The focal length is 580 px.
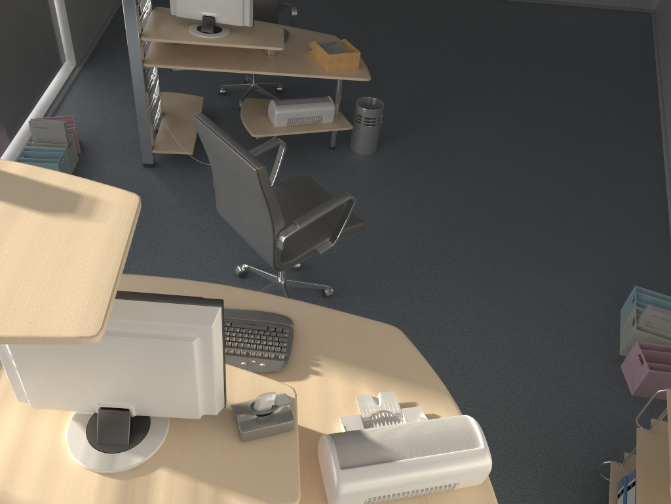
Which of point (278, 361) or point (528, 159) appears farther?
point (528, 159)

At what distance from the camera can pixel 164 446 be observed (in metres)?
1.45

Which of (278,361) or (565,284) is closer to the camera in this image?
(278,361)

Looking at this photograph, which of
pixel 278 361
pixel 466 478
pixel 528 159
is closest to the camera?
pixel 466 478

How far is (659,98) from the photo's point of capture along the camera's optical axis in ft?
19.0

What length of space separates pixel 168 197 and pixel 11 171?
2.48 metres

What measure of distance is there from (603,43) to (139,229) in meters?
6.03

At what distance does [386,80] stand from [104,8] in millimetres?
2887

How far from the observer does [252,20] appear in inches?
139

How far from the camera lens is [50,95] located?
4.46 metres

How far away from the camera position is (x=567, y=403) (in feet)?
9.17

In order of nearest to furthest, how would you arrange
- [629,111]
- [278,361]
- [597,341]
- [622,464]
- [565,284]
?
[278,361] < [622,464] < [597,341] < [565,284] < [629,111]

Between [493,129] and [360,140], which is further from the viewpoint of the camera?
[493,129]

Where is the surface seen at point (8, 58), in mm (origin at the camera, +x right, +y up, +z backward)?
(-2128, 1262, -3786)

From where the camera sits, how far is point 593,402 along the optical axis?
9.23 ft

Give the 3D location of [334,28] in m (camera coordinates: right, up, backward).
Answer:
(-0.01, 2.44, -6.37)

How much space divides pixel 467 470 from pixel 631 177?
3.77m

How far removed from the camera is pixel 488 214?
394 cm

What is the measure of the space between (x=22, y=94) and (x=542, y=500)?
402 centimetres

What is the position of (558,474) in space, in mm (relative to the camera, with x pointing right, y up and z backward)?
(960, -954, -2499)

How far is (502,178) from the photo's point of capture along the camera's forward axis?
432 centimetres

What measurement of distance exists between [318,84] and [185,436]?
4.24 metres

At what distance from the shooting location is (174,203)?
12.1 ft
